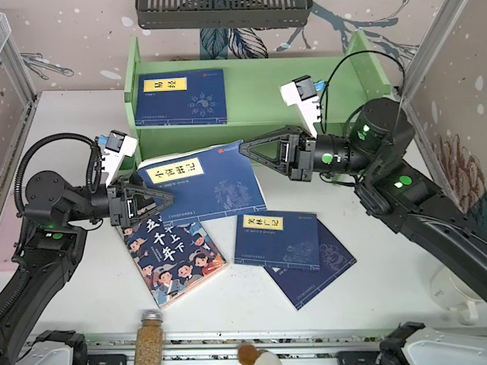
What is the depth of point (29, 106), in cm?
126.5
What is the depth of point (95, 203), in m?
0.632
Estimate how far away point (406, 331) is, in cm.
66.9
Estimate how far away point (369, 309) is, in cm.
82.0
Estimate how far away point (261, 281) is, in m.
0.861
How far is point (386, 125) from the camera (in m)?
0.506
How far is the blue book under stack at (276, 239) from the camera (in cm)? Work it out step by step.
Real span ≈ 18.9 cm
Edges: (234, 239), (318, 239)
Span in the image = 318 - 234 = 84 px
Focal length ≈ 390 px
Depth = focal length * real span / span in the image = 390 * 18.9 / 84 = 87.7 cm
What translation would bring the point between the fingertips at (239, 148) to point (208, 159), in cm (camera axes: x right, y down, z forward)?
-4.7, 1.8, 2.0
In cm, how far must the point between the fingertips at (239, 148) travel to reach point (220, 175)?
5.5
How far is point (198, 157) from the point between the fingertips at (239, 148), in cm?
6.7
